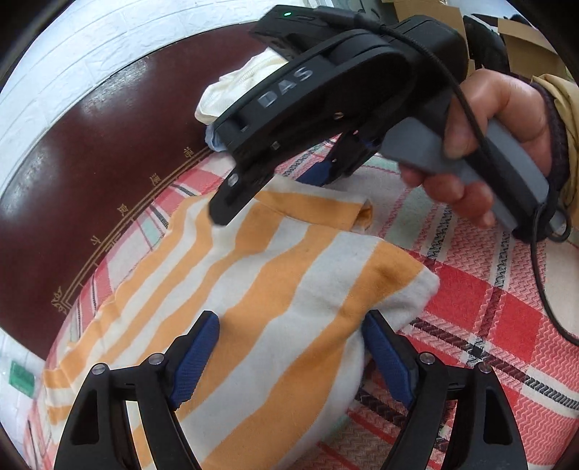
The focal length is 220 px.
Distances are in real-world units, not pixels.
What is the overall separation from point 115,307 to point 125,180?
21.3cm

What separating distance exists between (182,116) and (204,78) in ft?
0.278

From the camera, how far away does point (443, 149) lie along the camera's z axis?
0.080m

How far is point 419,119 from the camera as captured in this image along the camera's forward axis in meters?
0.082

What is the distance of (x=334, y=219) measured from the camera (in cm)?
14.0

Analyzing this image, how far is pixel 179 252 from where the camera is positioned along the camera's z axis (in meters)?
0.186

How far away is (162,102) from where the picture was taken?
25.6 cm

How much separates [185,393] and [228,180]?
10.0cm

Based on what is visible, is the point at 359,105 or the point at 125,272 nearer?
the point at 359,105

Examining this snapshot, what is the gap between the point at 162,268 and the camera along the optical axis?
0.185 meters

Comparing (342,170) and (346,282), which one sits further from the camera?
(342,170)

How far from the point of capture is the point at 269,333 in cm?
10.6

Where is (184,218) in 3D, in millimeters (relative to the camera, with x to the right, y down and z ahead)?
(-102, -35, 196)

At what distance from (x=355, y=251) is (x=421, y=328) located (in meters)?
0.057

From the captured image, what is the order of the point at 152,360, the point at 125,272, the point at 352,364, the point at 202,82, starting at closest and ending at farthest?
the point at 152,360 < the point at 352,364 < the point at 125,272 < the point at 202,82

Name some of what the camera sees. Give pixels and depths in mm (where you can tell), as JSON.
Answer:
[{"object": "orange-and-white striped garment", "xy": [253, 289], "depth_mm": 125}, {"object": "plaid blanket", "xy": [489, 307]}, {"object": "dark headboard", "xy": [91, 163]}]

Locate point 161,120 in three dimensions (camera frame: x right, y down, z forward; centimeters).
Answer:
(-21.0, -21.8, 27.2)

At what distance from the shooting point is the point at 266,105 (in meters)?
0.065
